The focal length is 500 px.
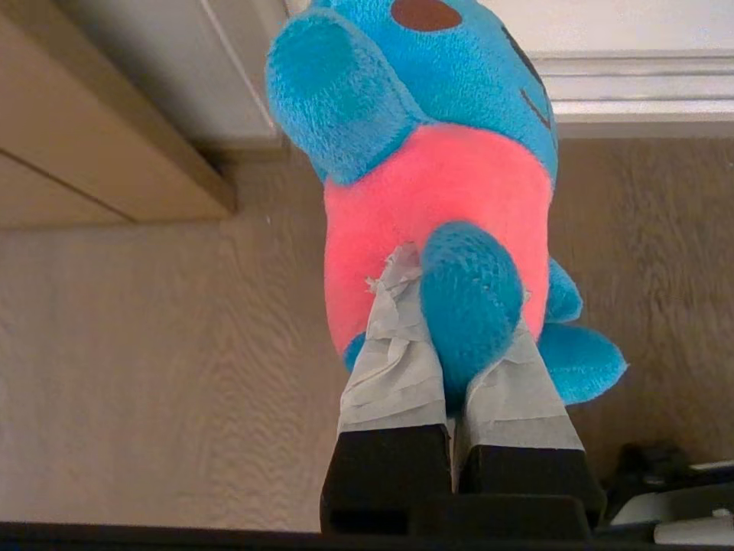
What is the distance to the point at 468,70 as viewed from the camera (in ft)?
0.438

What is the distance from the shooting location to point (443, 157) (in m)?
0.125

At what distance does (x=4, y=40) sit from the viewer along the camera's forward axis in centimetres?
35.4

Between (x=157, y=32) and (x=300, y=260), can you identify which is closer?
(x=157, y=32)

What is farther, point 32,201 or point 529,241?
point 32,201

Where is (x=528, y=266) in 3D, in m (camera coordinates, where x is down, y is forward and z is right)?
(-0.002, 0.127, 0.042)

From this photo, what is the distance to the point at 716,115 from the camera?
0.723 m

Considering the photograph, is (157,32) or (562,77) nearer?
(157,32)

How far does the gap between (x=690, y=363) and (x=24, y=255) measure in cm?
103.4

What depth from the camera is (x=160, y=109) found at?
2.150ft

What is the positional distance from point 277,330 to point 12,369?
40.5 centimetres

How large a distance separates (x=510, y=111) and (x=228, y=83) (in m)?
0.555

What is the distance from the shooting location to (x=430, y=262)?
0.103 m

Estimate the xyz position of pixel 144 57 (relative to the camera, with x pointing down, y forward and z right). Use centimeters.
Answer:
(-23.7, 55.4, -24.2)

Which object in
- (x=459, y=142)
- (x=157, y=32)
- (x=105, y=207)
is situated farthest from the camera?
(x=105, y=207)

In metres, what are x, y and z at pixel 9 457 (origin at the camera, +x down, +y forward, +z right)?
(0.267, 0.748, -0.524)

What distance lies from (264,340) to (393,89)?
663 millimetres

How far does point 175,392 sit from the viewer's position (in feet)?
2.454

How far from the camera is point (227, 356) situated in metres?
0.751

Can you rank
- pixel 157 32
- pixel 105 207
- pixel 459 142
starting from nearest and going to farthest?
pixel 459 142, pixel 157 32, pixel 105 207

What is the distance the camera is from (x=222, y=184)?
0.722m

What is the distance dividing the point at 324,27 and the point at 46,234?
83.9 cm

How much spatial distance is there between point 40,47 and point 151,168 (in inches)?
8.54
